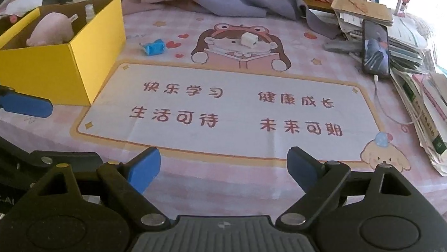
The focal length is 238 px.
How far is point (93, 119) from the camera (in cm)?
32.8
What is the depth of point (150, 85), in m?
0.401
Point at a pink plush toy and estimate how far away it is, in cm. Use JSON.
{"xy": [51, 33], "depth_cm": 36.3}
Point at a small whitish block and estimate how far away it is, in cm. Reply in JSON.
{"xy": [250, 40], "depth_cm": 50.9}
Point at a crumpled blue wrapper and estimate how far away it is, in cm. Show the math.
Location: (153, 48)
Edge pixels: (144, 51), (165, 44)
Size in pixels = √((165 − 144)² + (51 − 44)²) = 22 px
Actual size ≈ 4.5 cm
Distance = focal length × actual size ÷ size in pixels = 238 × 4.5 ÷ 22 = 48.7 cm
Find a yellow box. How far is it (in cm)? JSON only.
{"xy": [81, 70], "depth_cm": 31.0}
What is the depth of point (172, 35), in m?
0.546
